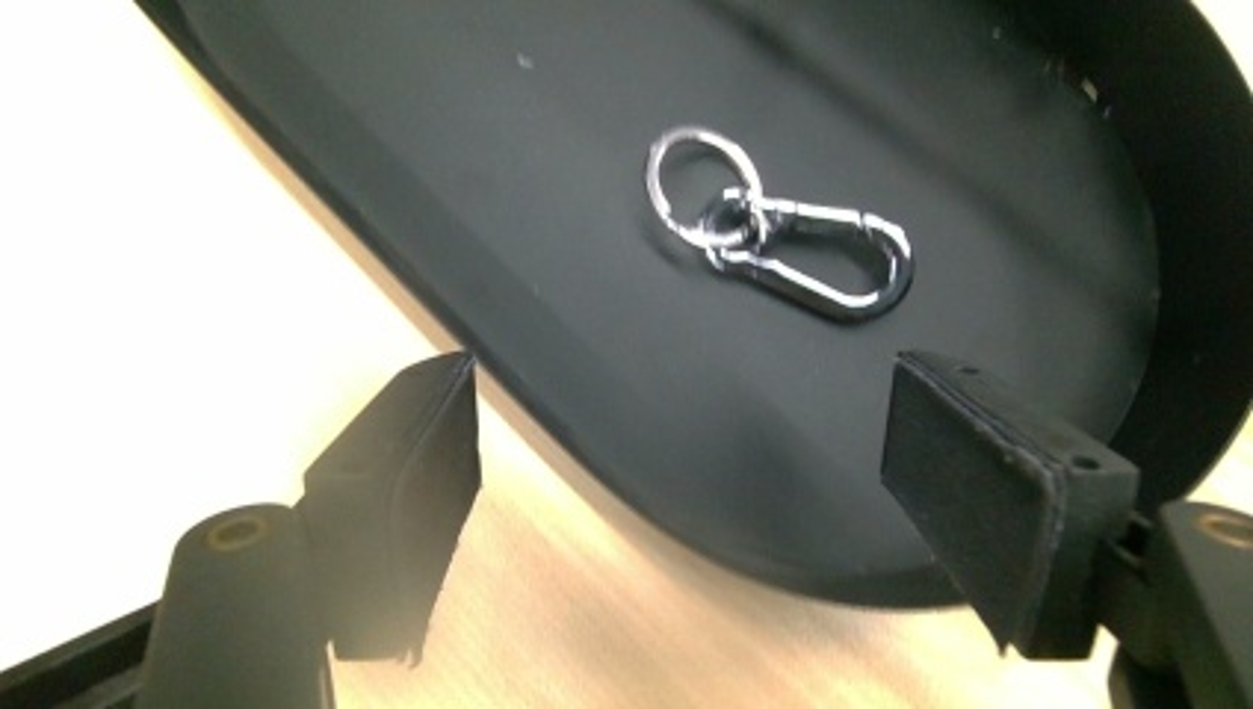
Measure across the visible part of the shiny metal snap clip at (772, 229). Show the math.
Physical size ~ 6.8 cm
Endpoints: (648, 165), (902, 297)
Size in the image = sqrt((902 - 648)**2 + (297 - 165)**2) = 286 px
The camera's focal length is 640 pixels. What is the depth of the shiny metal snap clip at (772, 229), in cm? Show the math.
Distance = focal length * physical size / size in the image = 640 * 6.8 / 286 = 15.2 cm
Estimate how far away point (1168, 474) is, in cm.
12.0
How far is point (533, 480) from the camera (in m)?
0.147
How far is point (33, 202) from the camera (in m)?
0.163
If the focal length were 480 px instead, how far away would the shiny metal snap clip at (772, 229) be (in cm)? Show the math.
Distance = focal length * physical size / size in the image = 480 * 6.8 / 286 = 11.4 cm
